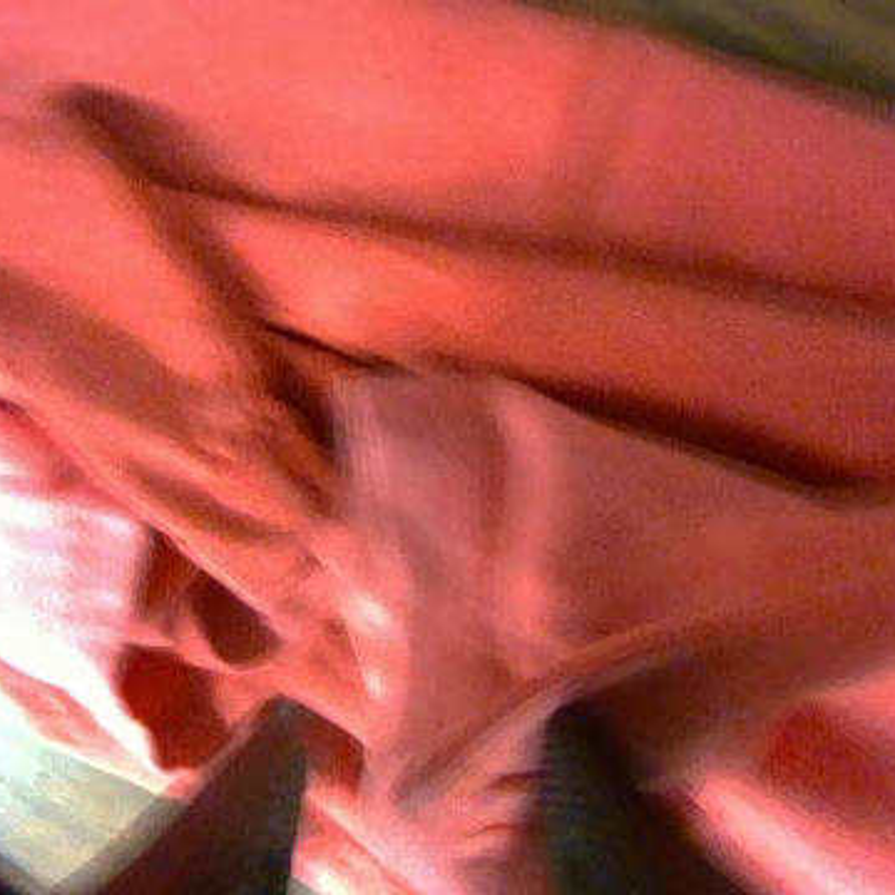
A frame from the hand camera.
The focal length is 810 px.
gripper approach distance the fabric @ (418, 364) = 0.050 m
